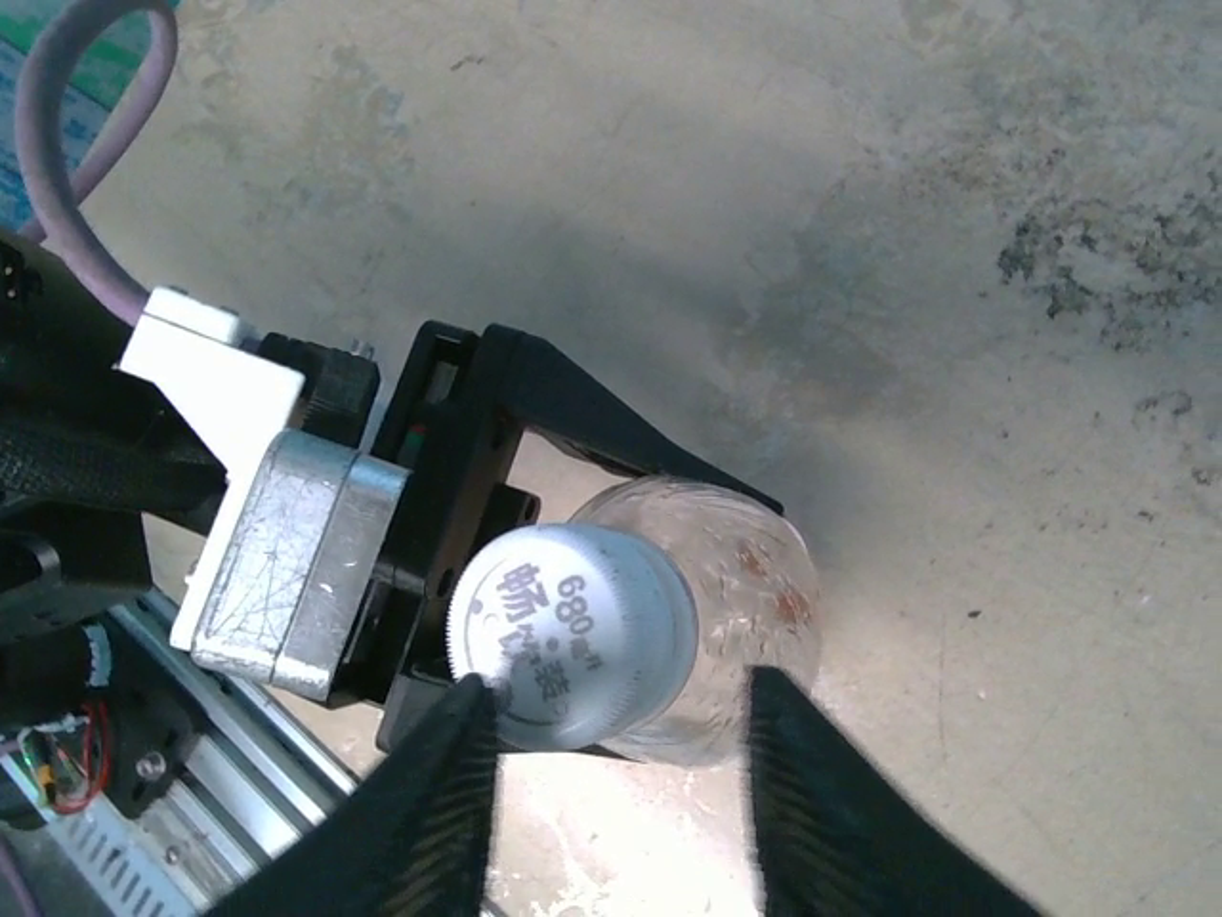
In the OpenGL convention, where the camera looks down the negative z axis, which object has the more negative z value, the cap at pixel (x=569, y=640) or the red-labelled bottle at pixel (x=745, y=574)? the red-labelled bottle
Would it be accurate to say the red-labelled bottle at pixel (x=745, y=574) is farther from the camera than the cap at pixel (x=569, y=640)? yes
